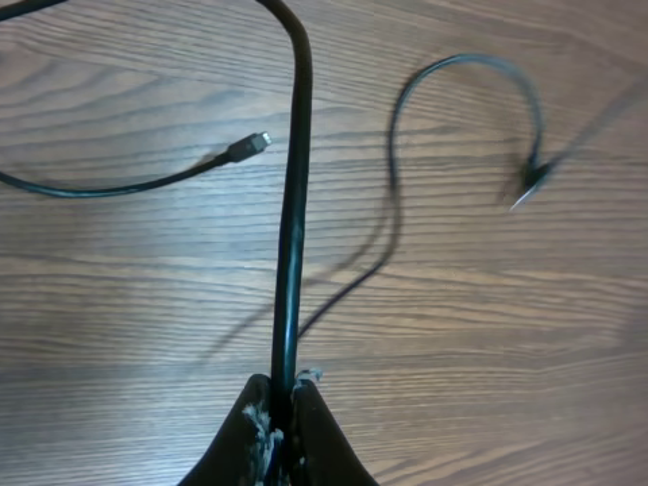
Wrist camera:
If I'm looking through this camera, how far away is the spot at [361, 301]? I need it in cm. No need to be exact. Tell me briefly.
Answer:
I'd say 35 cm.
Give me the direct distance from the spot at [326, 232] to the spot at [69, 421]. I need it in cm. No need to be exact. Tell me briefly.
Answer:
Around 22 cm.
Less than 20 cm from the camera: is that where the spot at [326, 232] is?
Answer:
no
